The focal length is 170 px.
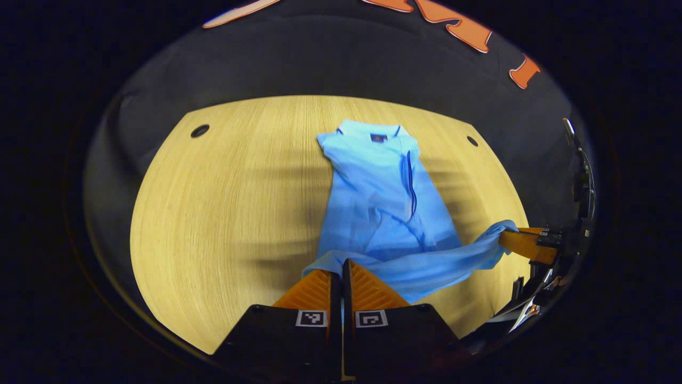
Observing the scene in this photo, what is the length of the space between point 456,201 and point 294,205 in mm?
319

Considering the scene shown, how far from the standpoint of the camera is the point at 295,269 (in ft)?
0.661

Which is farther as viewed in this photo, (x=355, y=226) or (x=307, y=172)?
(x=307, y=172)

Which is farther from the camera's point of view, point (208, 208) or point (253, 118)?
point (253, 118)

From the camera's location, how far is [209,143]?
29.8 cm

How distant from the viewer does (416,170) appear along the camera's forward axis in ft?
1.064

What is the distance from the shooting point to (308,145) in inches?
12.79

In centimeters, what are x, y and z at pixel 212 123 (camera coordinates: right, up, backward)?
(-36.6, 23.6, -33.7)

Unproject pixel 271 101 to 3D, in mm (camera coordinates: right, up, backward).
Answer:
(-212, 330, -410)

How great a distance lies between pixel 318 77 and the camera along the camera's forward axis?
356 millimetres

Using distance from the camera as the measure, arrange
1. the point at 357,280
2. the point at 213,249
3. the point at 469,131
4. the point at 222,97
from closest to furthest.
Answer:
the point at 357,280 → the point at 213,249 → the point at 222,97 → the point at 469,131

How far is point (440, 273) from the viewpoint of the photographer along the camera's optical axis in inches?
6.17

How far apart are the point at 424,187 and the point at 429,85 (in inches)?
15.24

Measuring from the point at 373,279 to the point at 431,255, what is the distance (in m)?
0.086

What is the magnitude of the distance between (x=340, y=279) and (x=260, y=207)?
184 mm

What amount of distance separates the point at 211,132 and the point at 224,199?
0.255 metres

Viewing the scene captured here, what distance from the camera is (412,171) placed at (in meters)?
0.319

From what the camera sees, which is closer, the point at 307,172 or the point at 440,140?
the point at 307,172

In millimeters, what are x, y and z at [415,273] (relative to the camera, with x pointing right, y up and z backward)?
(79, -93, -153)

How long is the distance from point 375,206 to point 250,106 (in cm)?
48.0

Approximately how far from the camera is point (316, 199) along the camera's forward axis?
26.3 centimetres

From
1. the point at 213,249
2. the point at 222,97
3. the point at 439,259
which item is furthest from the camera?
the point at 222,97

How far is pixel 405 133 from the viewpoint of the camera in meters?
0.383
